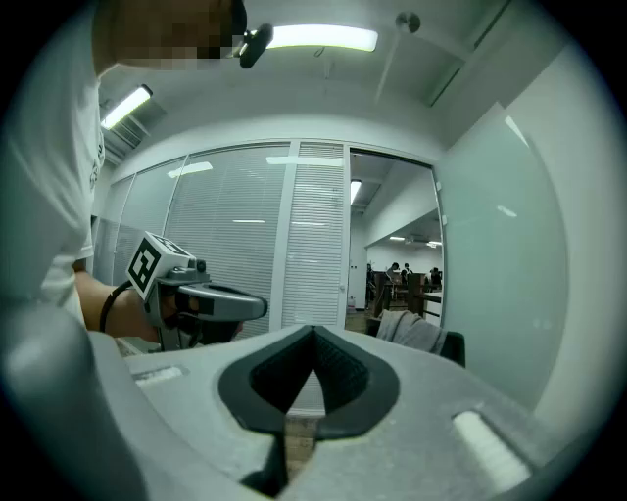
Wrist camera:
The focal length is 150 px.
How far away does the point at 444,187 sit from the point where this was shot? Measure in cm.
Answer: 113 centimeters
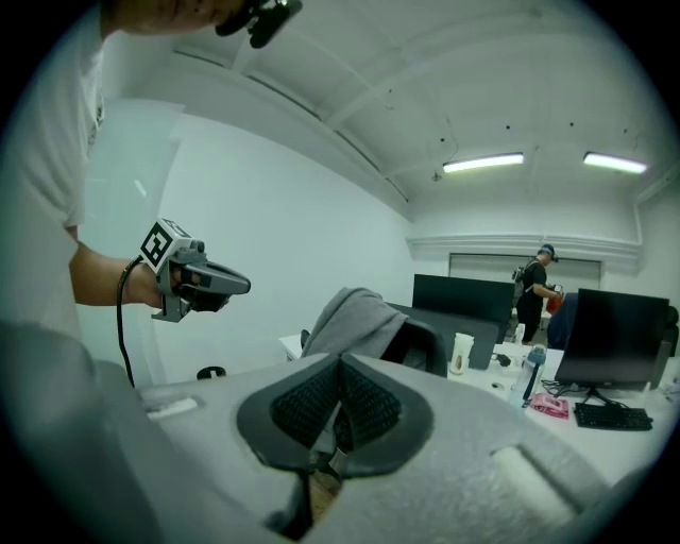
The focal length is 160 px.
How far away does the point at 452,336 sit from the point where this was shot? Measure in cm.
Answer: 76 centimeters
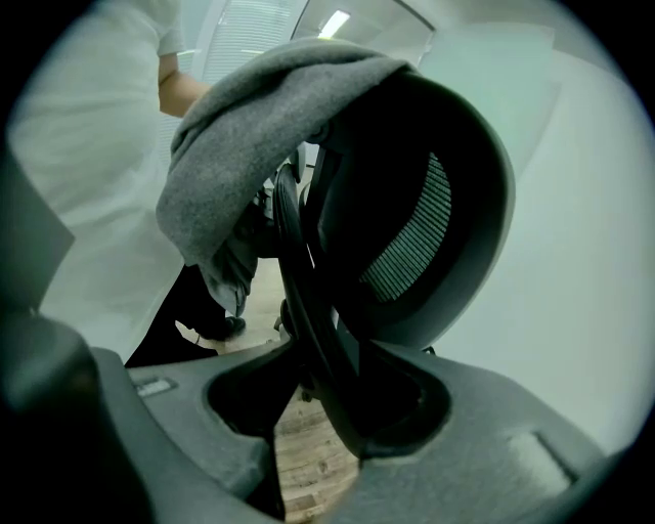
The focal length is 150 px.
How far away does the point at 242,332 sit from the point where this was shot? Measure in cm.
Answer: 103 centimeters
